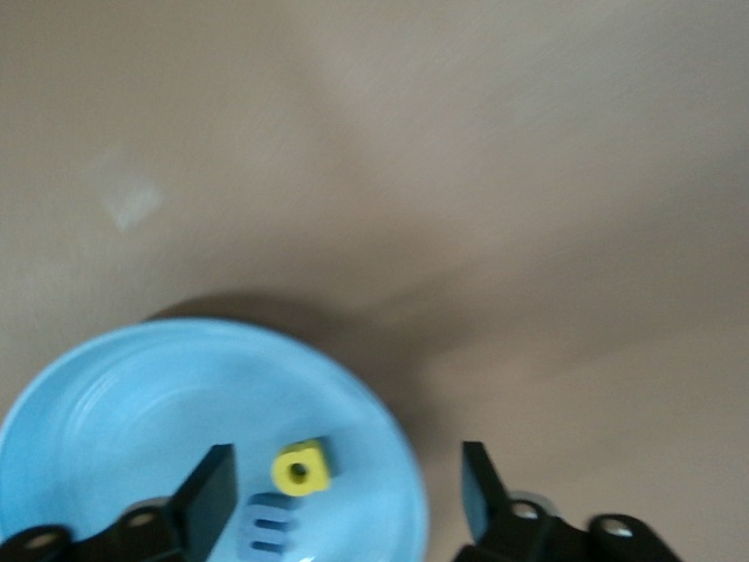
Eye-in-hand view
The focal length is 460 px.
Operator: Which way is the blue plate located at x=115, y=422 from the gripper, left or right?
Robot: Measured against the claw, the blue plate located at x=115, y=422 lies left.
Operator: Distance the end effector must still advance to draw even with the blue plate located at x=115, y=422? A rough figure will do.
Robot: Along where the gripper points, the separation between its tips and the blue plate located at x=115, y=422 is 5 centimeters.
